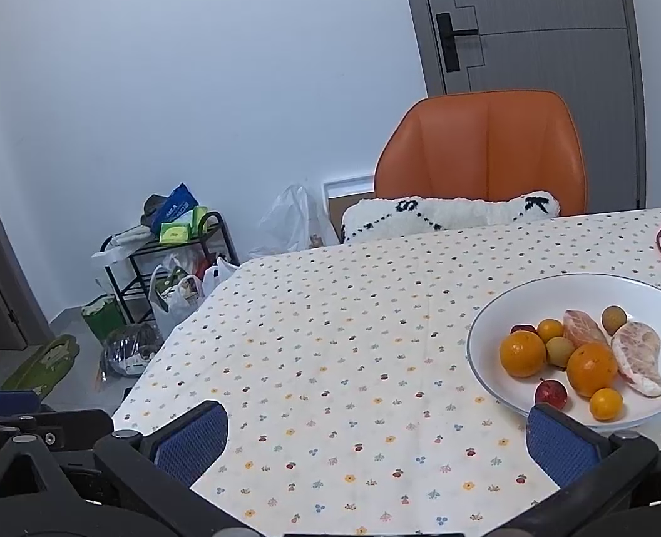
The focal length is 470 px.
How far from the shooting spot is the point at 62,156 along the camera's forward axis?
2.157 meters

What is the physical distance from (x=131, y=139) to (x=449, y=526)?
220.6 cm

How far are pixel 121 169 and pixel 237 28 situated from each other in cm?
89.7

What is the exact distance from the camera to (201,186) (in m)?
2.089

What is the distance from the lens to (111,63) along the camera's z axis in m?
1.886

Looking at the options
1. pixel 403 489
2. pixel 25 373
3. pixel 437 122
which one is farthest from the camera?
pixel 25 373

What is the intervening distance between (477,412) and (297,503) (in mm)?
158

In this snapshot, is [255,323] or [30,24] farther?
[30,24]

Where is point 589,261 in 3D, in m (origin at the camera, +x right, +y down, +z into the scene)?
(0.305, -0.011, 0.495)

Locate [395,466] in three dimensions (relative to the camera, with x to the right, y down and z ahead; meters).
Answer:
(0.046, 0.145, 0.320)

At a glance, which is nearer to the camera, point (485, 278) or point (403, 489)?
point (403, 489)

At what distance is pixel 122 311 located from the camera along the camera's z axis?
7.202 feet

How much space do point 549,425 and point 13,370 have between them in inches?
118.53

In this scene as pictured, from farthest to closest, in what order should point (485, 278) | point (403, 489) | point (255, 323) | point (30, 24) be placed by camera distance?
point (30, 24) → point (255, 323) → point (485, 278) → point (403, 489)

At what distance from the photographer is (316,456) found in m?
0.351

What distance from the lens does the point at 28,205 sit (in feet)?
7.696

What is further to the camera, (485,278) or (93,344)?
(93,344)

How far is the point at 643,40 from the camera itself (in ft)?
4.393

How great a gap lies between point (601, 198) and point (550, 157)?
3.784 ft

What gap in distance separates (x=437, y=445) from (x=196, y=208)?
6.250 feet

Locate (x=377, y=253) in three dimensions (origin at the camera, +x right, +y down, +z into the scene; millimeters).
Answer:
(67, -22, 668)

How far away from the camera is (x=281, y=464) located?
35.0 centimetres

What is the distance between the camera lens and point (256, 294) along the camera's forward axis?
64.9 centimetres
